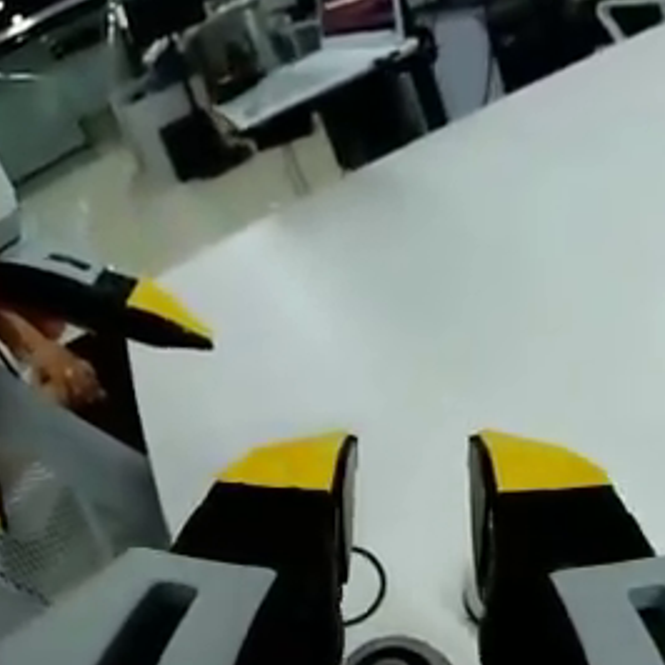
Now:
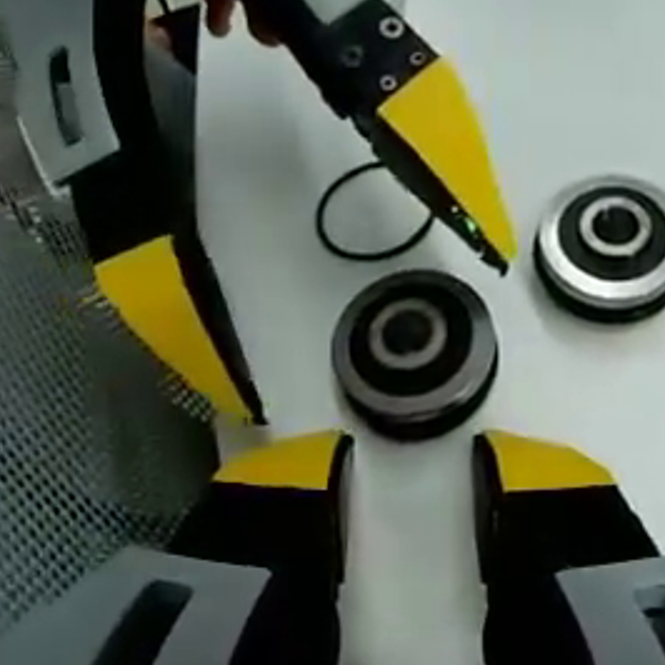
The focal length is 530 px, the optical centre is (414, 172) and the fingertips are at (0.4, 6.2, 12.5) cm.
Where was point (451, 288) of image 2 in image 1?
[414, 648]
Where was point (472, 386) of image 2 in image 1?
out of view
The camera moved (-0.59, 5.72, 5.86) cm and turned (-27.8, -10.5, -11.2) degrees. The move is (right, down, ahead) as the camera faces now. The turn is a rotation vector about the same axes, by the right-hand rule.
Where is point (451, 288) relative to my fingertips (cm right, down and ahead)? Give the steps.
Match in image 1: (414, 648)
Lens distortion: too large to triangulate
Depth by eye ≈ 13.5 cm
Right of the camera = (x - centre x) × depth / focal length = (451 - 414) × 13.5 / 530 = 0.9 cm
Down from the camera = (y - centre y) × depth / focal length = (288 - 172) × 13.5 / 530 = 3.0 cm
From the fingertips = (right, down, depth) - fingertips = (0.9, 3.0, 13.5) - (0.4, 6.2, 12.5) = (0.5, -3.2, 1.0) cm
Between the fingers? no
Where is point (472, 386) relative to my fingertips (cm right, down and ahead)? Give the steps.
Match in image 1: out of view, so can't triangulate
Depth by eye ≈ 11.8 cm
Right of the camera ≈ 1.4 cm
Down from the camera ≈ 5.1 cm
From the fingertips = (right, down, depth) - fingertips = (1.4, 5.1, 11.8) - (0.4, 6.2, 12.5) = (1.0, -1.1, -0.7) cm
Between the fingers? maybe
